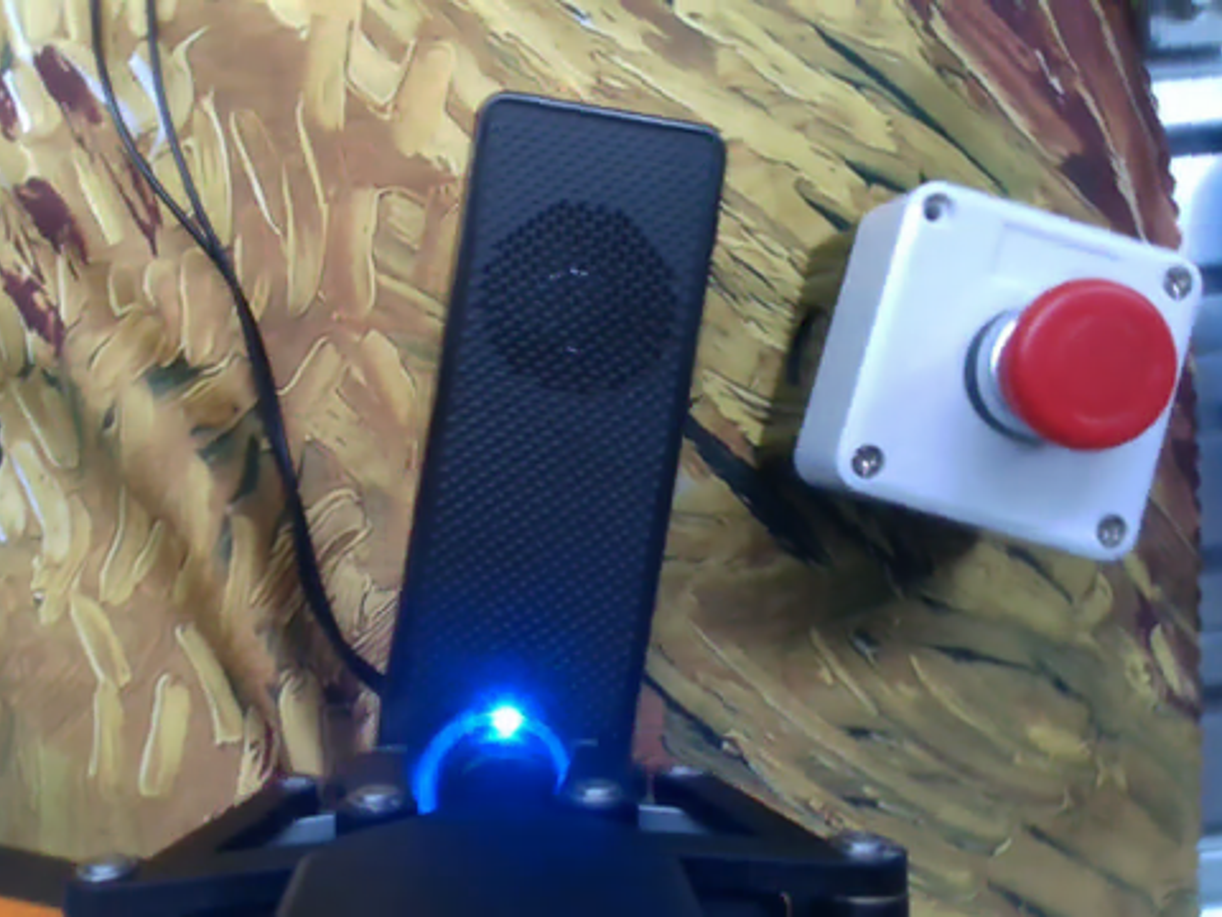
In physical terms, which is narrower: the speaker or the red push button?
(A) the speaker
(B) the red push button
B
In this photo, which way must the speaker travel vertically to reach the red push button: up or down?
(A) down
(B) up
A
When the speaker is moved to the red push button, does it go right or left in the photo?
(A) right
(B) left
A
